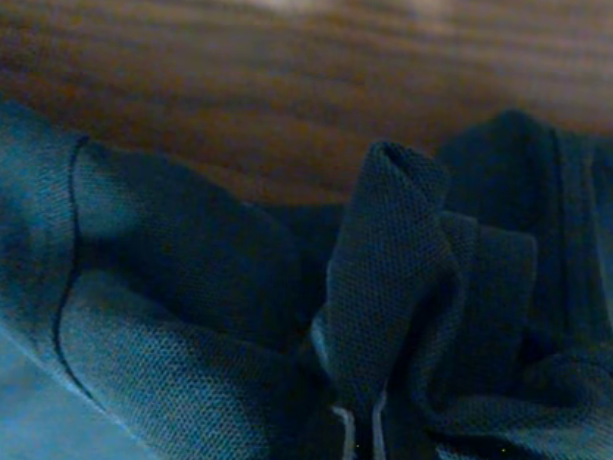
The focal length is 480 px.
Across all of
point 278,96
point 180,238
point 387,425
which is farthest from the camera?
point 278,96

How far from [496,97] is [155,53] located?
0.116 m

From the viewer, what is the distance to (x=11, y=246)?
0.503ft

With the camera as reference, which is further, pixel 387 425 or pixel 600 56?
pixel 600 56

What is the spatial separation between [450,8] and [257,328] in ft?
0.385

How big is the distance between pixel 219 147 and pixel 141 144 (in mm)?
28

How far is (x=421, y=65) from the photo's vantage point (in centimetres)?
15.7

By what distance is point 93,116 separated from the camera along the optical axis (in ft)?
0.583

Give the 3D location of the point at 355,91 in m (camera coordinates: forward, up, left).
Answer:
(0.164, 0.047, -0.017)

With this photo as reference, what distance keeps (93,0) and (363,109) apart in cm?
9.2

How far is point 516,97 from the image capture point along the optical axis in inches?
6.23

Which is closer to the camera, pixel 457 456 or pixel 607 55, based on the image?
pixel 457 456

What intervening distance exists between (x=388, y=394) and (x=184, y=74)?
0.129 m

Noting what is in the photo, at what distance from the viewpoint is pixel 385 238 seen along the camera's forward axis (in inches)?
3.91

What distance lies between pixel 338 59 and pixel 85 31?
0.083 meters

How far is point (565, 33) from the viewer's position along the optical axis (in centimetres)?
14.7

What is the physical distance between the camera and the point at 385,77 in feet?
0.525

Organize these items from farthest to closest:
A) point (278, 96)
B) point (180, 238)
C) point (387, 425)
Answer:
point (278, 96) → point (180, 238) → point (387, 425)

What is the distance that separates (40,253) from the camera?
152 mm

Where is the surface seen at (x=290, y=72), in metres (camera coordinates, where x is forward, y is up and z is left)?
(0.163, 0.053, 0.005)

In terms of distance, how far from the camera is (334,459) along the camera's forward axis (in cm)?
6.8

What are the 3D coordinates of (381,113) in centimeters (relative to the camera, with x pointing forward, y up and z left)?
(16.6, 4.1, -2.7)

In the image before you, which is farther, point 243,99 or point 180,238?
point 243,99
